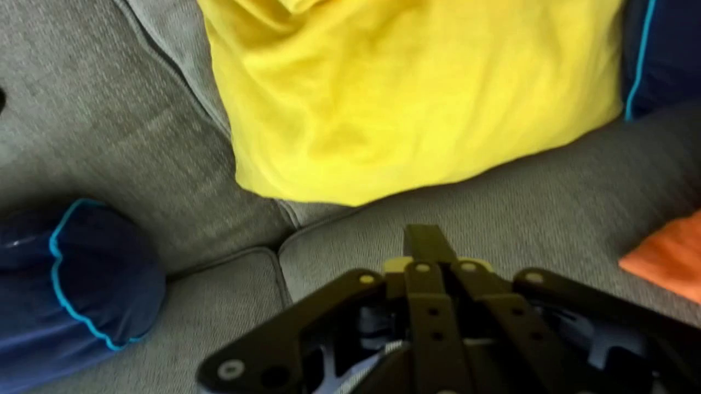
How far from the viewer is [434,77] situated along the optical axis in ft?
0.85

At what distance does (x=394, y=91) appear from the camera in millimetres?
271

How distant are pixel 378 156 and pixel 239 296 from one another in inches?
10.51

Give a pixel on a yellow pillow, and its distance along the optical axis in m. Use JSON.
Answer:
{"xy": [416, 104], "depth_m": 0.273}

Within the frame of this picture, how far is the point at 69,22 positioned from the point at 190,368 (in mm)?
346

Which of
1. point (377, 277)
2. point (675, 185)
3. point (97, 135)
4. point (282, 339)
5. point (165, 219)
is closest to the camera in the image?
point (282, 339)

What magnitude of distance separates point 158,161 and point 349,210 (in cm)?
21.9

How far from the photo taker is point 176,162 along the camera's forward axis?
0.44 meters

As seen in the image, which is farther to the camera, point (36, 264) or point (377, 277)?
point (36, 264)

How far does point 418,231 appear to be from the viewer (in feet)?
0.52

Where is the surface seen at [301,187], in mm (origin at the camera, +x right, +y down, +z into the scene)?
(-43, -10, 334)

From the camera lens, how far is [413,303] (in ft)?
0.33

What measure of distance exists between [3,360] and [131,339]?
4.02 inches

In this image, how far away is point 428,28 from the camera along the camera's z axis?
9.52 inches

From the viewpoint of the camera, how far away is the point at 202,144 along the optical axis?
43.7 centimetres

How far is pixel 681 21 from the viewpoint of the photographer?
265 mm

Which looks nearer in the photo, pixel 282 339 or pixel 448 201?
pixel 282 339

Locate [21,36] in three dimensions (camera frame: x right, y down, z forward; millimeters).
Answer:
(-280, -138, 339)
